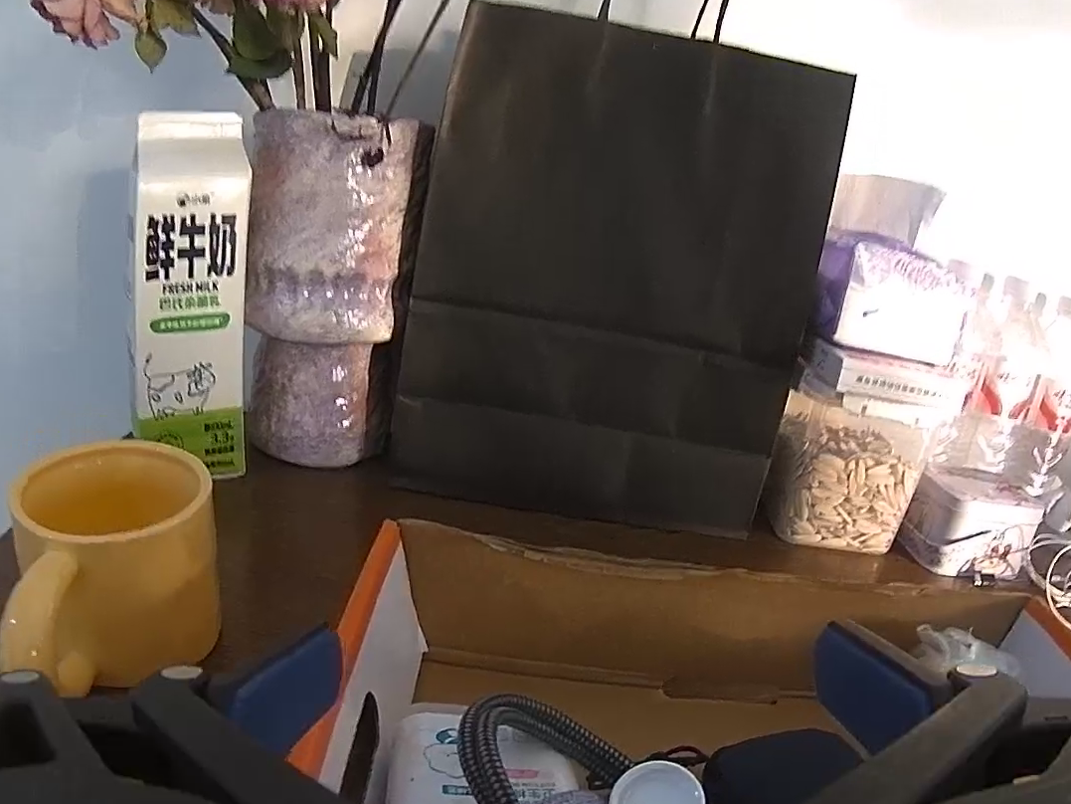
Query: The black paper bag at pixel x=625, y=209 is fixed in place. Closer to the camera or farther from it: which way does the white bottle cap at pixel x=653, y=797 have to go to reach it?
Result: Farther.
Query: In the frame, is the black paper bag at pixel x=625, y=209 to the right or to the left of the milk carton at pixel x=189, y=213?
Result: Right.
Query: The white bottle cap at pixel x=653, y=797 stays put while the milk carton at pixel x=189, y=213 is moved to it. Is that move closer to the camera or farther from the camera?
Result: Closer.
